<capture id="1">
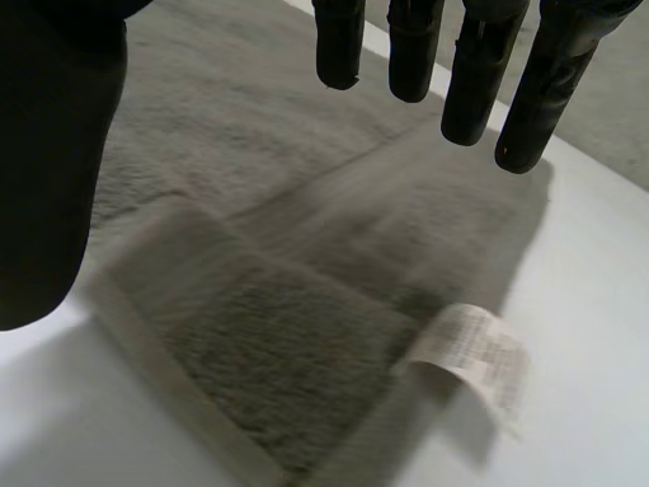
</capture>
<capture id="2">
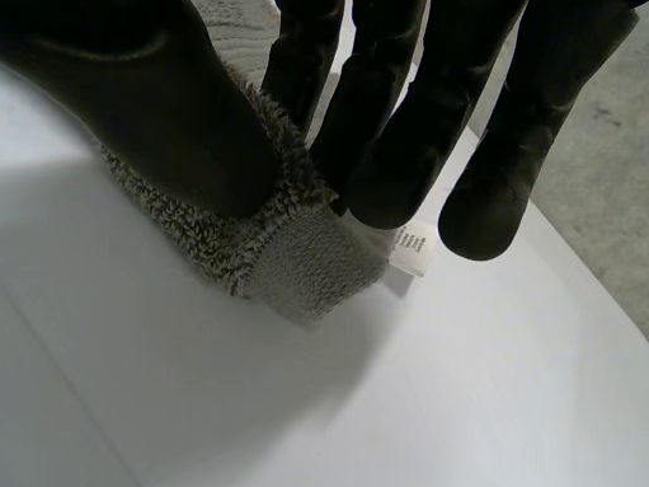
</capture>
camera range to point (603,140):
51.4 centimetres
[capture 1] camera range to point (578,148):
58.9 centimetres
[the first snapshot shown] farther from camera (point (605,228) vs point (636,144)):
point (636,144)
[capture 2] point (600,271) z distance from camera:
54.1 centimetres
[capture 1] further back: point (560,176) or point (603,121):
point (603,121)
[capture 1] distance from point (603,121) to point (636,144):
4.4 centimetres
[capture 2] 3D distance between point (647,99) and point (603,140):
5.1 centimetres
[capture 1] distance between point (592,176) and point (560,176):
6.9 centimetres
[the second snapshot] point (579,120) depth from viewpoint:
51.9 centimetres
